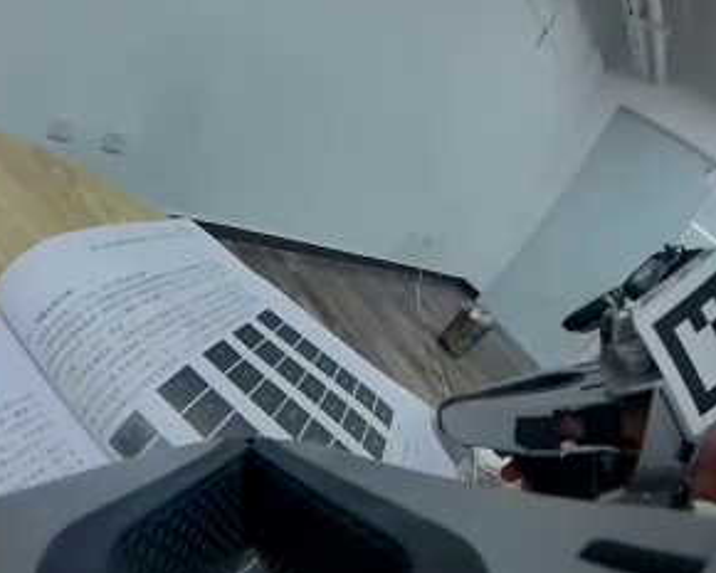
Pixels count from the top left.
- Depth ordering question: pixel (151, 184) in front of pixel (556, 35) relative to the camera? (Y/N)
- Y.
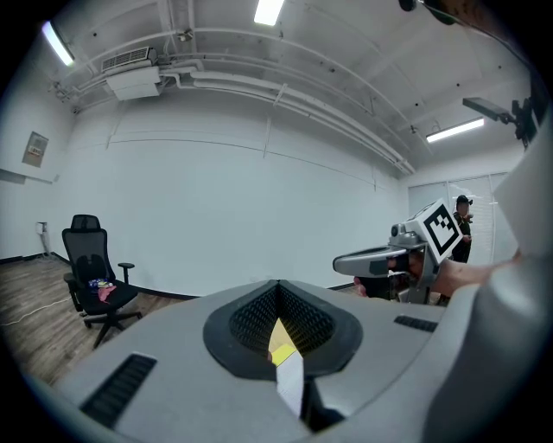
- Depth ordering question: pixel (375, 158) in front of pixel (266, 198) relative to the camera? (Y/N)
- N.
